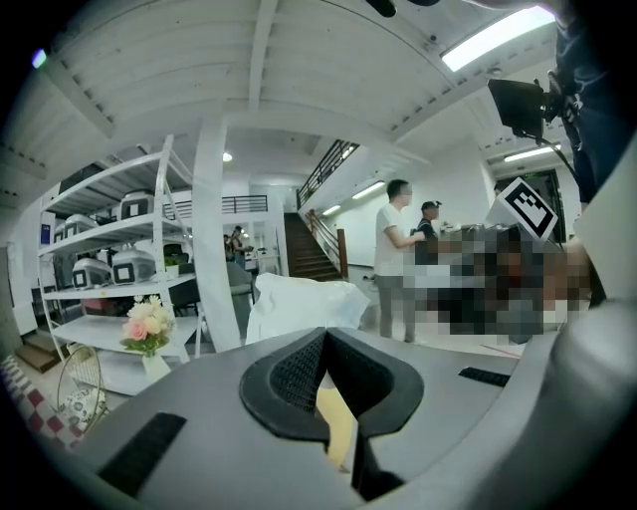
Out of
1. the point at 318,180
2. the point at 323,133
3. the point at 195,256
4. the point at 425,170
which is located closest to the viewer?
the point at 195,256

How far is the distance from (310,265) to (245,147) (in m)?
5.176

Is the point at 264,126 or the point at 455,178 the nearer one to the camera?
the point at 264,126

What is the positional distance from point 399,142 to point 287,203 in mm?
5912

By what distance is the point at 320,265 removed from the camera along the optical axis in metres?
4.090

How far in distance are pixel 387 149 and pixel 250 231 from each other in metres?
5.950

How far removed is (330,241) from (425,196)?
2681 millimetres

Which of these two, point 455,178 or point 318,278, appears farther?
point 318,278

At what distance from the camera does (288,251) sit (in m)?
3.313

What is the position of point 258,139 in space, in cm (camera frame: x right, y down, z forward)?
(-235.2, -418.0, 448.0)

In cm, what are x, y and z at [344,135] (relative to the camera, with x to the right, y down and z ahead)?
(29.5, -157.2, 168.9)

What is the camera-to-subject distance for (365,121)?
65.70 inches

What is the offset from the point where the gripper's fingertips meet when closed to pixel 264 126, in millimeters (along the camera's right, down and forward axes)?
(-669, -1505, 1225)

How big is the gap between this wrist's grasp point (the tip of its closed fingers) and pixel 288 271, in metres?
3.230

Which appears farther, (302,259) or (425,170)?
(302,259)

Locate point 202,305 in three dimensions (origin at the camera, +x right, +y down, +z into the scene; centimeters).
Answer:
(-103.1, 44.0, 105.5)

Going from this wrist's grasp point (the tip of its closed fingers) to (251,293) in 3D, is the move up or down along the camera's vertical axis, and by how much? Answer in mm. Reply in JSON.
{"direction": "down", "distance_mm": 445}

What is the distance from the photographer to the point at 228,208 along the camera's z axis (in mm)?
5787

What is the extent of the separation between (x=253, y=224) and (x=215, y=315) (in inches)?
229.07

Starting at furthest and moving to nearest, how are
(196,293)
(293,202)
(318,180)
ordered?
(293,202)
(318,180)
(196,293)

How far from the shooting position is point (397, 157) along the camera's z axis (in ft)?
8.633

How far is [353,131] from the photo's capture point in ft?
5.521

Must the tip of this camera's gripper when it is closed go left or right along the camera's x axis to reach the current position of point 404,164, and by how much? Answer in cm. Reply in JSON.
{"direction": "right", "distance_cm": 187.5}

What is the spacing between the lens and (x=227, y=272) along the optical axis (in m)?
1.330

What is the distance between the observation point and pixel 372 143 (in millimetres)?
1890

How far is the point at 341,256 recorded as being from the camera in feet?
12.424

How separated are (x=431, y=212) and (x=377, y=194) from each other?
8.105 ft
